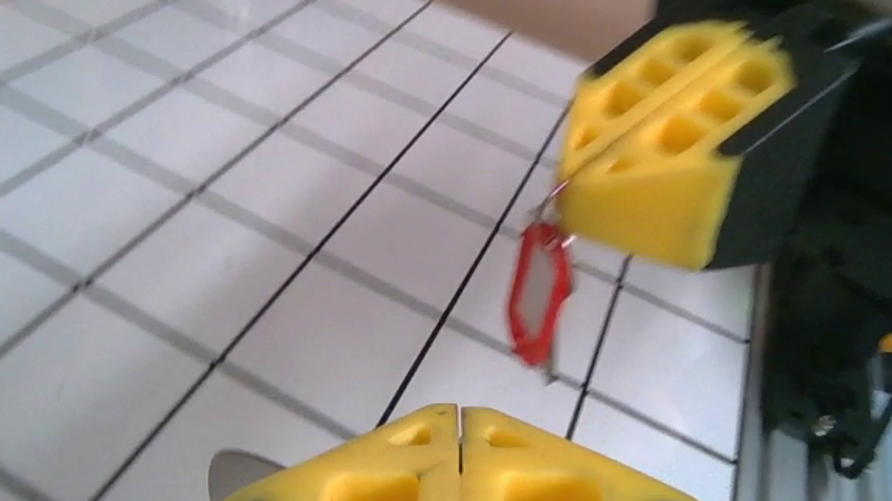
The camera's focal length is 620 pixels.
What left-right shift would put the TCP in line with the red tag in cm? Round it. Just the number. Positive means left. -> -2
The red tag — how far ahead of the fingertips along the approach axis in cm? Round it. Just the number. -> 7
